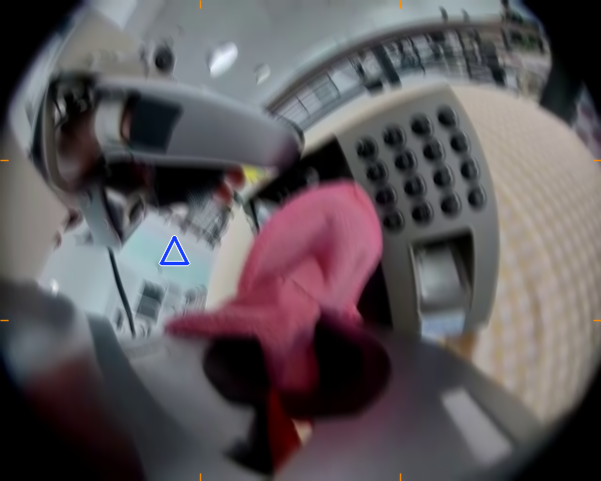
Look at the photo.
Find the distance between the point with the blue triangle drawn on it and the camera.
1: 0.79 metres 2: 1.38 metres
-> 2
